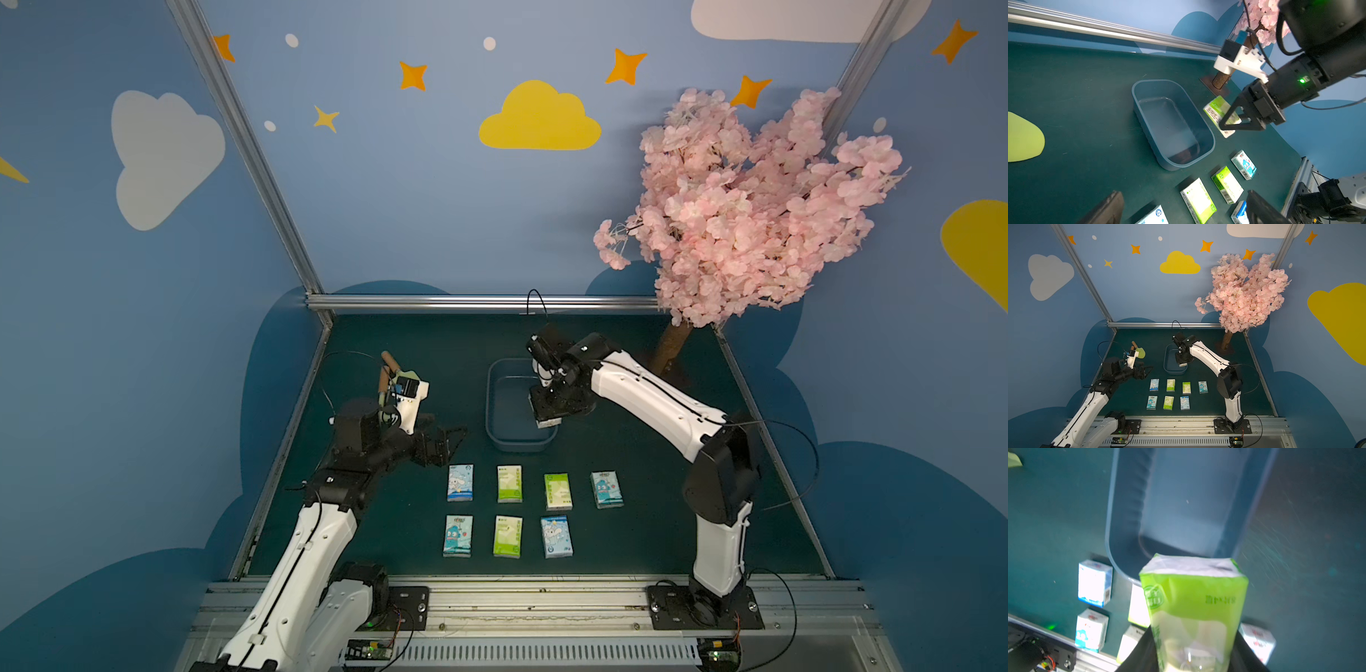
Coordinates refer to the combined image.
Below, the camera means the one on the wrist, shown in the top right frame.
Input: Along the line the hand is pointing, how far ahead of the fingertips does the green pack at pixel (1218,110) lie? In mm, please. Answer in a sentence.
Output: The axial distance from the jaws to the green pack at pixel (1218,110) is 153 mm.
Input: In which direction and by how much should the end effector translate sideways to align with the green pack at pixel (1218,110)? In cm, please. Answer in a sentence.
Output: The lateral offset of the green pack at pixel (1218,110) from the gripper fingertips is 6.3 cm to the right.
